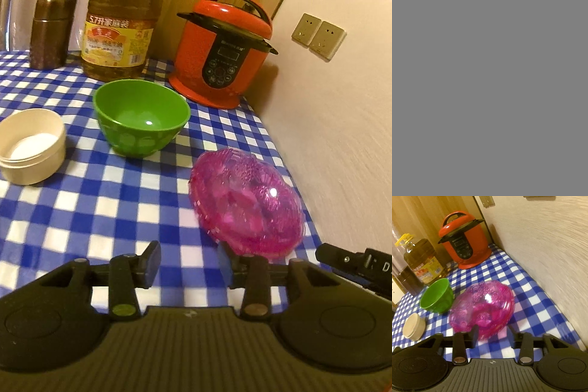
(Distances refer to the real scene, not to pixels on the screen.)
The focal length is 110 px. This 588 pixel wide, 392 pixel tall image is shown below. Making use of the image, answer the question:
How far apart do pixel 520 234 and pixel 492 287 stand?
177 mm

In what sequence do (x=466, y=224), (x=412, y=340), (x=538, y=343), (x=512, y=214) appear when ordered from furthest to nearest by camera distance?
(x=466, y=224), (x=412, y=340), (x=512, y=214), (x=538, y=343)

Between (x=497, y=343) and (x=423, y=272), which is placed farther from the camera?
(x=423, y=272)

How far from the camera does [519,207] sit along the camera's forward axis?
0.195m

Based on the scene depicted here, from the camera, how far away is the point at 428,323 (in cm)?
39.8

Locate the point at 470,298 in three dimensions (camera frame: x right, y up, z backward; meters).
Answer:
(-0.060, -0.014, -0.347)

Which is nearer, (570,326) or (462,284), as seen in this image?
(570,326)

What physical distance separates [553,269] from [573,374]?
0.219 metres

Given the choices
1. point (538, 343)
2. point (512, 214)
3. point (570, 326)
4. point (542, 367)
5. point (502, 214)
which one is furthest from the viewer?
point (502, 214)

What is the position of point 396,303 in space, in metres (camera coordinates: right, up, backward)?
(-1.477, -0.126, -1.325)

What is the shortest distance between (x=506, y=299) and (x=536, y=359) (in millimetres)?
155

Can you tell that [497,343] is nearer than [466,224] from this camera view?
Yes

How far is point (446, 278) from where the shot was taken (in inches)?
15.85

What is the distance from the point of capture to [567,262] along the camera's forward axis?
15.4 centimetres

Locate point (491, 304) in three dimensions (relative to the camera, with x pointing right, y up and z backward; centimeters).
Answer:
(0.5, -3.1, -32.2)

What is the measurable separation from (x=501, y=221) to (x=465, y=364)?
444 millimetres

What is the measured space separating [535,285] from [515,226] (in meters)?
0.185

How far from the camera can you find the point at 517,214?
0.227 metres

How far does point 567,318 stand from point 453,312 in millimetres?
303

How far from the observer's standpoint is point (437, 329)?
35.6 cm

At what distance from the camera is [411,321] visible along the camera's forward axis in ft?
1.299

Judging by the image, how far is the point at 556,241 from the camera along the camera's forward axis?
0.154 meters

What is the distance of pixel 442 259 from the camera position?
0.680 meters
